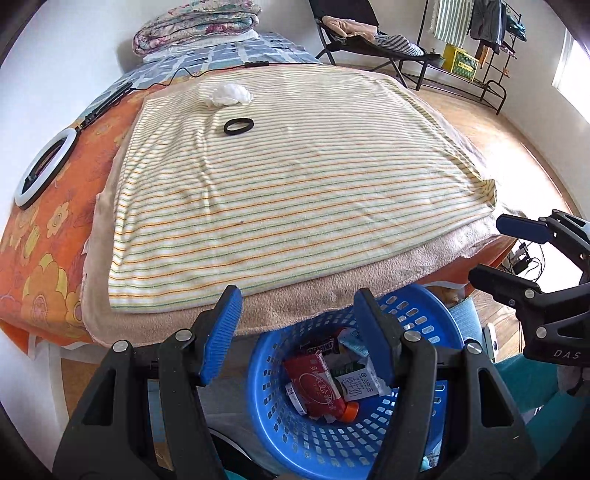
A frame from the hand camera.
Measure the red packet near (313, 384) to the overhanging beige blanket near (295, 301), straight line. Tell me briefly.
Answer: roughly 0.260 m
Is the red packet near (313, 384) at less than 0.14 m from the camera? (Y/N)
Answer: N.
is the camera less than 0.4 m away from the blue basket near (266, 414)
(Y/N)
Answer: Y.
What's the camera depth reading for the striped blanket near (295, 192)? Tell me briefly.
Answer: Looks like 0.225 m.
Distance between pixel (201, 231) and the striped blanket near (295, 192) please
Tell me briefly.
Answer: ~0.099 m
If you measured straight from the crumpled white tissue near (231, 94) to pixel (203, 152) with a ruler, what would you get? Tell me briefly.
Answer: They're about 0.122 m apart.
